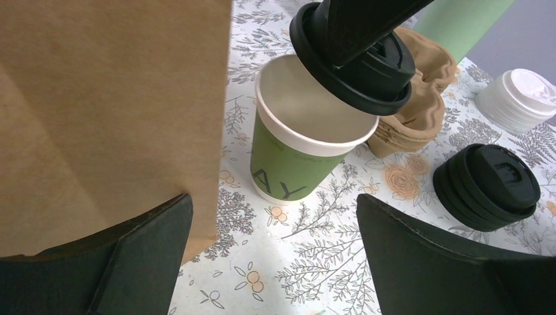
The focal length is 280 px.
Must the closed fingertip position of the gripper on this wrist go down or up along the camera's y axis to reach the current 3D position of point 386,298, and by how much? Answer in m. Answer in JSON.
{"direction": "down", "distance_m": 0.035}

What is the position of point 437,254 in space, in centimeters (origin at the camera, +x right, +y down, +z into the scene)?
(4.2, 2.5, 7.4)

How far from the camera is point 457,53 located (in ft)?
1.54

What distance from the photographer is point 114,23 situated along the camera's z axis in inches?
2.72

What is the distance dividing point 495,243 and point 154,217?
0.34 m

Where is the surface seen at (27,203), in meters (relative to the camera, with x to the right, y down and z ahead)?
(-0.087, 0.015, 0.097)

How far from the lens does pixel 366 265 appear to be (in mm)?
249

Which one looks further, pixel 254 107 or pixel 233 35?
pixel 233 35

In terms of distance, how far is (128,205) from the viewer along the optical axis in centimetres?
14.0

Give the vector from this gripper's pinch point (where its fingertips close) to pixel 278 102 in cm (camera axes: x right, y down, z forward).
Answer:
(0.2, -6.2, 6.2)

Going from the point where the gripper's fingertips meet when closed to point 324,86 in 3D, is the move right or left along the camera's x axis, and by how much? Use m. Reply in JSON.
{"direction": "right", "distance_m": 0.027}

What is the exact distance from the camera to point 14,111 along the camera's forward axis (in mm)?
79

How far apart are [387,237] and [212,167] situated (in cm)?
8.2

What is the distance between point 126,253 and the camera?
84 mm

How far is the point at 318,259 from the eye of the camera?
24.1cm

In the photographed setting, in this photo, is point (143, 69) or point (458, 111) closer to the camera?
point (143, 69)

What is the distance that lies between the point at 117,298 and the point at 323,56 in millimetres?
140

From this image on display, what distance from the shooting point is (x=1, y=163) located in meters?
0.08

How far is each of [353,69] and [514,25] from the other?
59.3 cm

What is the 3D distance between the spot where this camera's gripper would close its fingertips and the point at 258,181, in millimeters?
97

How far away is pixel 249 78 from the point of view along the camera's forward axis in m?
0.36

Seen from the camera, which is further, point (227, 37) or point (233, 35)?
point (233, 35)

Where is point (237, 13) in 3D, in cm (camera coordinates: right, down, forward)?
(-6.5, -23.0, 43.8)

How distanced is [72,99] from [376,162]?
0.977 feet

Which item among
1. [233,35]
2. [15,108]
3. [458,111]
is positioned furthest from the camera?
[458,111]

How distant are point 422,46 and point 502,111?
16.2 centimetres

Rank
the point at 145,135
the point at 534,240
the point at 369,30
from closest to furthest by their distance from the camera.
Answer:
the point at 145,135
the point at 369,30
the point at 534,240
